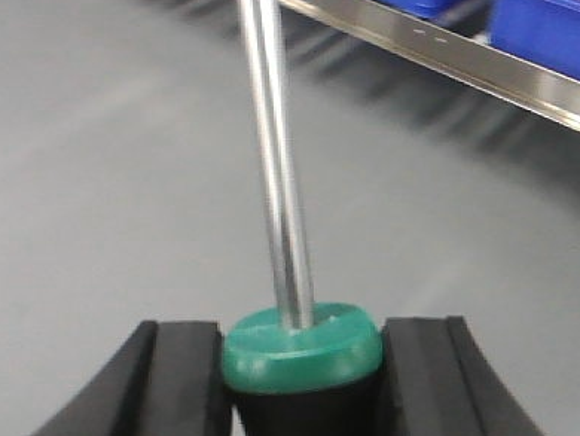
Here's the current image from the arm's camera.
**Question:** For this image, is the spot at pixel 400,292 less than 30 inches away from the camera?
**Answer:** No

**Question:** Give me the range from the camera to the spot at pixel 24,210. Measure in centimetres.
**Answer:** 168.5 centimetres

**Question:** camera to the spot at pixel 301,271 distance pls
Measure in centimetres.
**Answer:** 12.0 centimetres

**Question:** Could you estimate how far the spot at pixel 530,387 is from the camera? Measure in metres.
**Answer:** 1.382 metres

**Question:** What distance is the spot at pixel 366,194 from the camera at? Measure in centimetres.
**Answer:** 174.2 centimetres

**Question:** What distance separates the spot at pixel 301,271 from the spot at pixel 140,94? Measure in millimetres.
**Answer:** 1960 millimetres

